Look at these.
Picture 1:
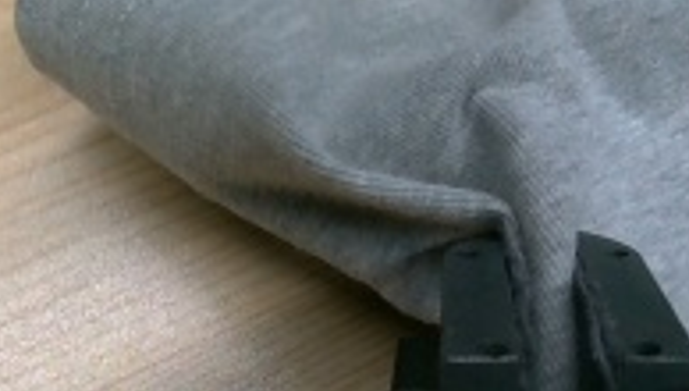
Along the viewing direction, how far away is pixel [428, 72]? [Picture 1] 117 mm
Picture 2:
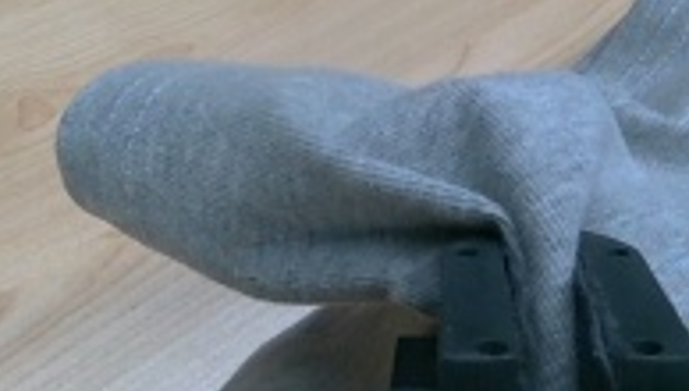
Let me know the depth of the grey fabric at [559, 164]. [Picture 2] 103 mm
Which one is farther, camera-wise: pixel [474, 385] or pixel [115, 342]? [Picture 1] Pixel [115, 342]
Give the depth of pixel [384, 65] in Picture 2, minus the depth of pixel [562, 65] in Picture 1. 165 mm
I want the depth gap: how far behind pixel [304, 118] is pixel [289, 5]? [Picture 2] 207 mm
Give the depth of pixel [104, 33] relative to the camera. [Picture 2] 294 mm
